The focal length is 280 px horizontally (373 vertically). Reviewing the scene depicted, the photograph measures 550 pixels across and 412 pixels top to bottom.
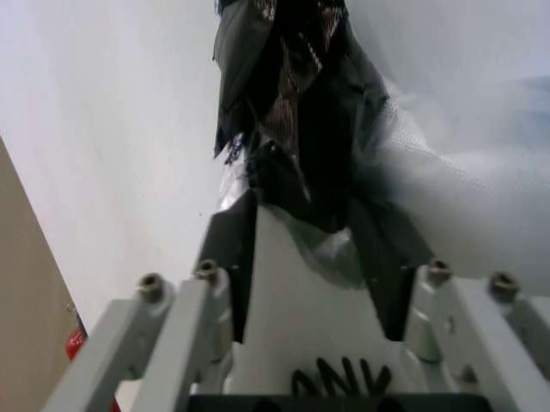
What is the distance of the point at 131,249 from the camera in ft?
1.16

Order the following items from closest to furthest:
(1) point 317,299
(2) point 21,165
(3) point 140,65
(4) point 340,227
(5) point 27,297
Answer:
1. (4) point 340,227
2. (1) point 317,299
3. (3) point 140,65
4. (2) point 21,165
5. (5) point 27,297

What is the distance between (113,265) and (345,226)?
398 mm

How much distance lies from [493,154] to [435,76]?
0.100 ft

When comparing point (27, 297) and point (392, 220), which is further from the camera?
point (27, 297)

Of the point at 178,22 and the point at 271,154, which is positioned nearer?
the point at 271,154

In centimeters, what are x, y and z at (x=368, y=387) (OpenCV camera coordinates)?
(5.4, 7.4, 15.5)

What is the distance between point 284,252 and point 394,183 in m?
0.07

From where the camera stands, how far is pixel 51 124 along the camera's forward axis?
408 mm

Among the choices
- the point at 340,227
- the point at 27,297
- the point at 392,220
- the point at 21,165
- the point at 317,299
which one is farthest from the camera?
the point at 27,297

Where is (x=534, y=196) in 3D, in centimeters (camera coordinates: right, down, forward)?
(8.3, -0.3, 8.8)

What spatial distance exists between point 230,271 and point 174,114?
0.525 ft

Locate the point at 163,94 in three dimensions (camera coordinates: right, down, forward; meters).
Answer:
(-0.085, -0.068, 0.220)

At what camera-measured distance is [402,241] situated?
0.09 metres

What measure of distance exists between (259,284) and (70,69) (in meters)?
0.31

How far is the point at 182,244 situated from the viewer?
0.879 ft

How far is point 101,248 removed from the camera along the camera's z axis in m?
0.43

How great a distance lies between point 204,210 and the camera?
0.23 meters

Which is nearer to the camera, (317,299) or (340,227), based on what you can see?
(340,227)

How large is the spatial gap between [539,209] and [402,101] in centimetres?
5.1

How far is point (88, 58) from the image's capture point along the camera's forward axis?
0.28 meters

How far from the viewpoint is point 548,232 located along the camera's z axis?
86mm

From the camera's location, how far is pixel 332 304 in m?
0.16
